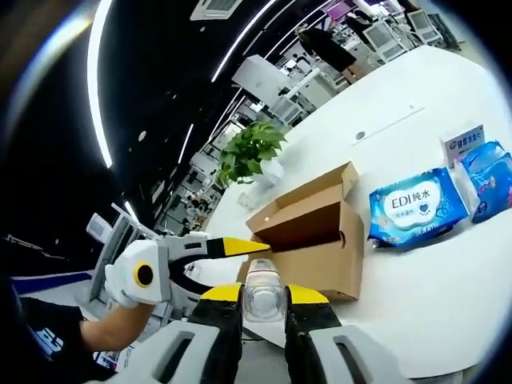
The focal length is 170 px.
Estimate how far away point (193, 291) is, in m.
0.172
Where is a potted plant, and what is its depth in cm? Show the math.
Pixel: (248, 156)
Opposite edges: (222, 152), (276, 156)
Span in the image = √((276 − 222)² + (156 − 152)²) = 54 px
Real span ≈ 24.0 cm
Distance = focal length × real span ÷ span in the image = 170 × 24.0 ÷ 54 = 75.6 cm
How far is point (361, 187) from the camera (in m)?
0.357
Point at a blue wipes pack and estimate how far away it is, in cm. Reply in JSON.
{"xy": [406, 208], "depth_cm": 20.2}
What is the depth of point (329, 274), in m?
0.302
